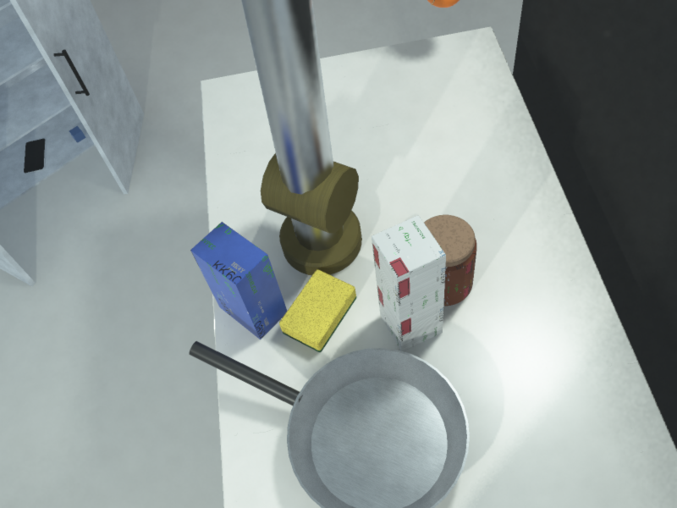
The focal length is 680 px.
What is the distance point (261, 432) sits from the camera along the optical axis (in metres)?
0.960

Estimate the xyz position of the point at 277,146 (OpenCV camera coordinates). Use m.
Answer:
(-0.080, -0.142, 0.904)

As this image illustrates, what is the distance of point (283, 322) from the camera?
101.6cm

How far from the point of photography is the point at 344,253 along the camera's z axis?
42.13 inches

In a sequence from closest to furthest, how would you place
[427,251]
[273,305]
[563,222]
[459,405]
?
1. [427,251]
2. [459,405]
3. [273,305]
4. [563,222]

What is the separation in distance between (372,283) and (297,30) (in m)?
0.449

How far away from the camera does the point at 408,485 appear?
89.5cm

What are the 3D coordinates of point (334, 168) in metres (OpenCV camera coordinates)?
(-0.005, -0.122, 0.967)

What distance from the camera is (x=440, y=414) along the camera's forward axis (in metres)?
0.942

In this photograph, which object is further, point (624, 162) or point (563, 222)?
point (563, 222)

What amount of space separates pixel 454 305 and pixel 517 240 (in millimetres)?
157

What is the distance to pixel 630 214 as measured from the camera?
3.422 ft

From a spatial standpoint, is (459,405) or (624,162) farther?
(624,162)

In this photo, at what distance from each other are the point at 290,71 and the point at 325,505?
532 millimetres

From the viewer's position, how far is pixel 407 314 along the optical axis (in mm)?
918

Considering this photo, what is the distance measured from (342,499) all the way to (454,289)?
331 millimetres

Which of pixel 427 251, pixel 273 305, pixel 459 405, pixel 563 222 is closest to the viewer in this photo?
pixel 427 251

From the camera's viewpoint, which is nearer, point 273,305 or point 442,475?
point 442,475

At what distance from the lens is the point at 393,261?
84.2 centimetres

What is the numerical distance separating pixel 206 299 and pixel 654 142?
133.7 cm

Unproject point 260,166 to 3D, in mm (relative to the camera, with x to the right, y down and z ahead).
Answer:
(-142, -159, 1236)

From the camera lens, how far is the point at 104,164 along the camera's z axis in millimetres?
2293

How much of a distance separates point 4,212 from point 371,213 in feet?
5.145
